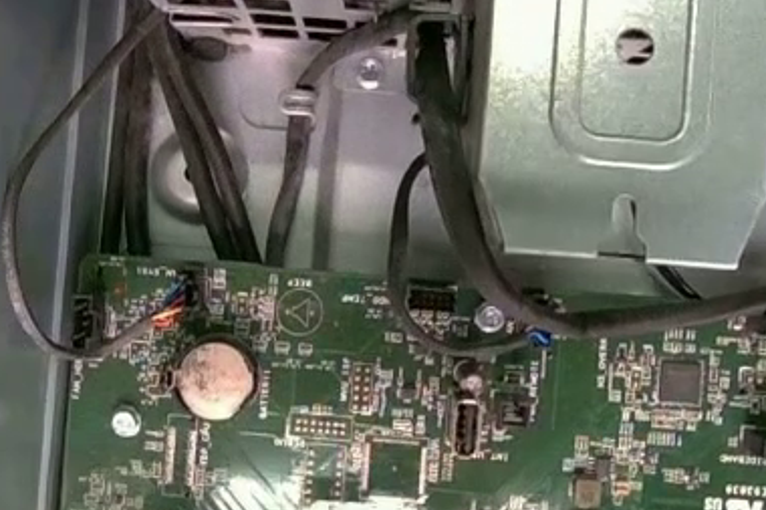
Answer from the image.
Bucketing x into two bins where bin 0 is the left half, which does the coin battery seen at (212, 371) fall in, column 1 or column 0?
column 0
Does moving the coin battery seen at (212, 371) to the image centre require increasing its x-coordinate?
yes
